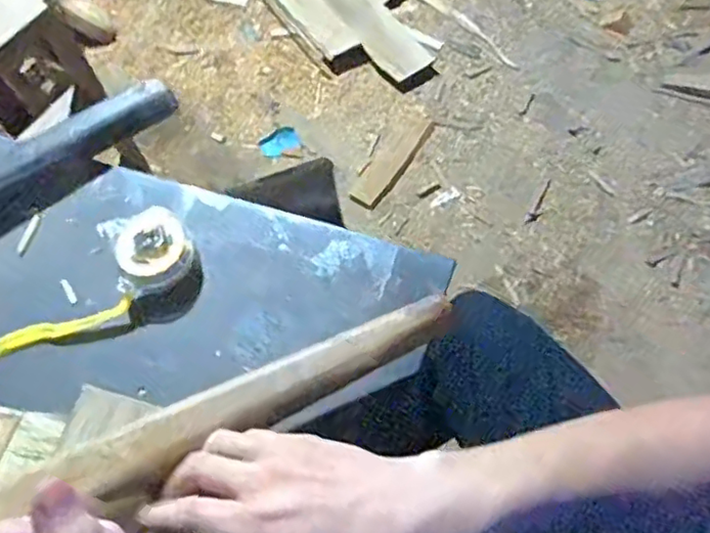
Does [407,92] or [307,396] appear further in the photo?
[407,92]

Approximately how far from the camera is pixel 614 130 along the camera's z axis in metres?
1.470

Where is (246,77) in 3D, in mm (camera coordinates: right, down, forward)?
(-298, -517, 1685)

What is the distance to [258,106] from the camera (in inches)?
63.55

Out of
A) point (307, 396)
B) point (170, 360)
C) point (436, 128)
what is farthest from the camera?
point (436, 128)

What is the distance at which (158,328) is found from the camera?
1.598 feet

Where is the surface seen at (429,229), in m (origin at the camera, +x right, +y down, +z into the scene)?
(0.168, -0.083, 1.381)

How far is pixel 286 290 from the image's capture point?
49.5 cm

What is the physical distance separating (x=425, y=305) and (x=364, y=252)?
0.099m

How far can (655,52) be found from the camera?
1541 millimetres

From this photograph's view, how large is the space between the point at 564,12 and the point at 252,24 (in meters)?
0.869

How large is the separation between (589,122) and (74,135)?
127.4cm

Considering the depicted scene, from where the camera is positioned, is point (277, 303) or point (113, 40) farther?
point (113, 40)

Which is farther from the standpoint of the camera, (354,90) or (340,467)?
(354,90)

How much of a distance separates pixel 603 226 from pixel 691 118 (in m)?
0.391

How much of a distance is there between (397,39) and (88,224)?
1283mm

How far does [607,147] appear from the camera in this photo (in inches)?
56.74

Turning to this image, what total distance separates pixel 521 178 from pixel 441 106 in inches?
11.38

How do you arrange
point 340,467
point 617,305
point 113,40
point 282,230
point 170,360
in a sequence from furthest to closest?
1. point 113,40
2. point 617,305
3. point 282,230
4. point 170,360
5. point 340,467

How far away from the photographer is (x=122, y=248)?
48.9cm

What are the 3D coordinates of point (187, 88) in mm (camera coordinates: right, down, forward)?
(-459, -488, 1691)

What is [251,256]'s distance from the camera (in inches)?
20.16

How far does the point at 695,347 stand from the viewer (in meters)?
1.168
